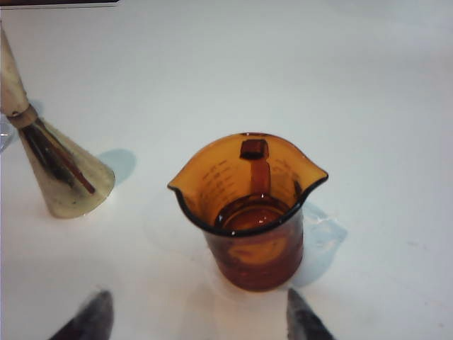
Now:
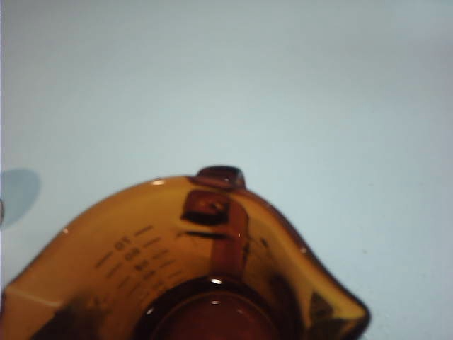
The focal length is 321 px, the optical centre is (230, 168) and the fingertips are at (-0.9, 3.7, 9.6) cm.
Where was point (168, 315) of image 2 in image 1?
[229, 219]
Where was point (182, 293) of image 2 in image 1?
[236, 207]
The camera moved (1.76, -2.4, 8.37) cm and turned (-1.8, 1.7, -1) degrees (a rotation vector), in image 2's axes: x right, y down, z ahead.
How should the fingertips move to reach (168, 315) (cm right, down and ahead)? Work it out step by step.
In image 1: (229, 219)
Lens distortion: small
Corrected for the turn = (229, 219) rotated by (1.8, -1.7, 1) degrees = (219, 209)
Parallax in y = 209 - 315 = -106 px
Pixels from centre = 209 - 168 = 41 px
Depth = (focal length * move down - pixels from centre * move ahead) / parallax = (321 * (-2.4) - 41 * 8.37) / (-106) = (-770.4 - 343.17) / (-106) = -1113.57 / (-106) = 10.5 cm
Right of the camera = (x - centre x) * depth / focal length = (168 - 230) * 10.5 / 321 = -2.0 cm
Down from the camera = (y - centre y) * depth / focal length = (315 - 168) * 10.5 / 321 = 4.8 cm
Offset = (right, down, depth) - fingertips = (-2.0, 4.8, 10.5) - (-0.9, 3.7, 9.6) = (-1.1, 1.1, 0.9) cm
Is that point where the fingertips would close? maybe
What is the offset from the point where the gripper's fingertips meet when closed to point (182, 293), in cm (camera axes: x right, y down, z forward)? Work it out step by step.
In image 1: (236, 207)
Lens distortion: small
Corrected for the turn = (236, 207) rotated by (1.8, -1.7, 1) degrees = (226, 197)
Parallax in y = 197 - 293 = -96 px
Pixels from centre = 197 - 168 = 29 px
Depth = (focal length * move down - pixels from centre * move ahead) / parallax = (321 * (-2.4) - 29 * 8.37) / (-96) = (-770.4 - 242.73) / (-96) = -1013.13 / (-96) = 10.6 cm
Right of the camera = (x - centre x) * depth / focal length = (182 - 230) * 10.6 / 321 = -1.6 cm
Down from the camera = (y - centre y) * depth / focal length = (293 - 168) * 10.6 / 321 = 4.1 cm
Offset = (right, down, depth) - fingertips = (-1.6, 4.1, 10.6) - (-0.9, 3.7, 9.6) = (-0.7, 0.4, 1.0) cm
Is that point where the fingertips would close? maybe
